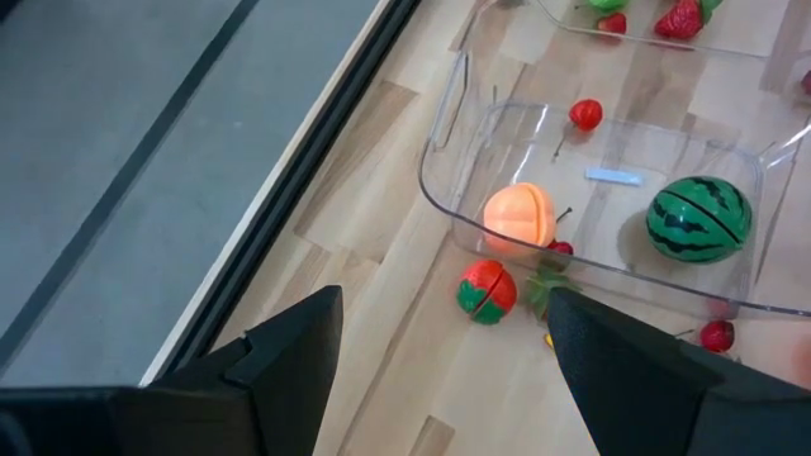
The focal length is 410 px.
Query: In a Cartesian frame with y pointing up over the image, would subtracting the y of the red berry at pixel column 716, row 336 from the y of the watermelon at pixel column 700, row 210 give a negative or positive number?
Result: positive
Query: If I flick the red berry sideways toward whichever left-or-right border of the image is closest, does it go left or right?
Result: right
